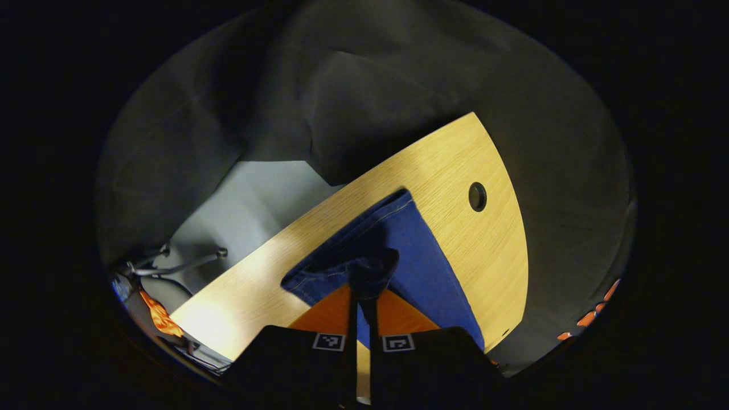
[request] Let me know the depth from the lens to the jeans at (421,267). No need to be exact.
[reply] 26 cm
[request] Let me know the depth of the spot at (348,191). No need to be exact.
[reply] 23 cm
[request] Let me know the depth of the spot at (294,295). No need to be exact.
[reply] 20 cm
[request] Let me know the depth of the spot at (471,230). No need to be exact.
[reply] 30 cm
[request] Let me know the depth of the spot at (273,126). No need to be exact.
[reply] 59 cm
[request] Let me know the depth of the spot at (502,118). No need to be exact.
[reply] 25 cm
